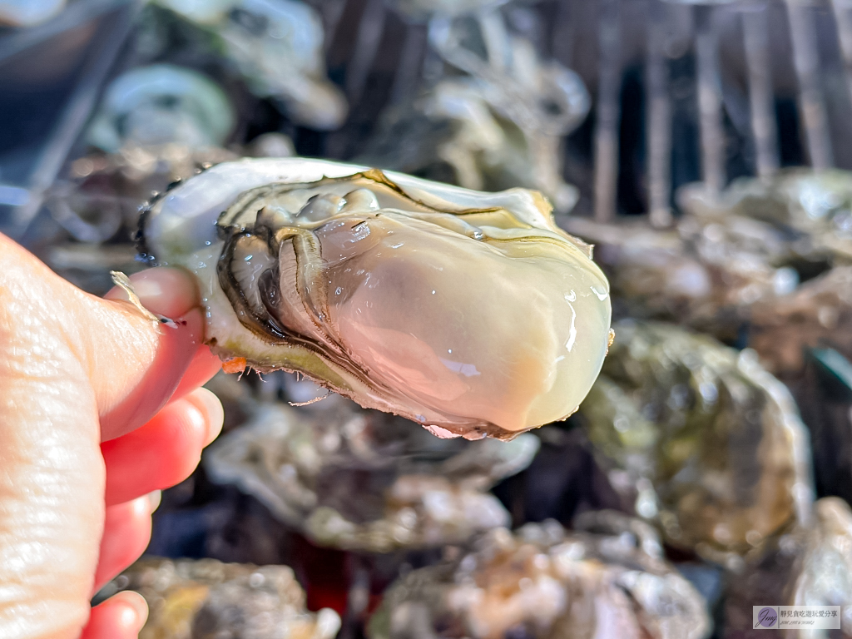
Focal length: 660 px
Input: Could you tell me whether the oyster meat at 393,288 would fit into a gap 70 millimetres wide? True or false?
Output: True.
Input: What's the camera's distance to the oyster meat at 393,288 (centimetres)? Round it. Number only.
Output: 10
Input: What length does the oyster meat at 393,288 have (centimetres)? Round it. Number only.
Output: 8
